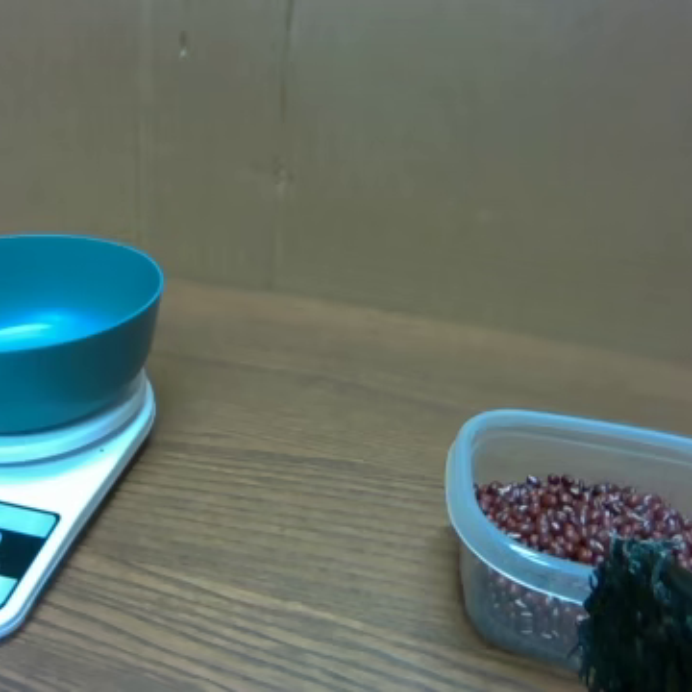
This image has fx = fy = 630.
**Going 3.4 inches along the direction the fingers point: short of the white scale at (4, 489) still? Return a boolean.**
True

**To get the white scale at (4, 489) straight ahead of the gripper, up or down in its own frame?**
Down

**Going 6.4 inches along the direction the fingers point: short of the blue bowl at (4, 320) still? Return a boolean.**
True

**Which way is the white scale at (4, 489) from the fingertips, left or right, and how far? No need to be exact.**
6 inches left

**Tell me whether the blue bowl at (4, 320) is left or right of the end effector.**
Left

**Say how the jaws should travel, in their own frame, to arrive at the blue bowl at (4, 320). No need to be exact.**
8 inches left / 4 inches down / 13 inches forward

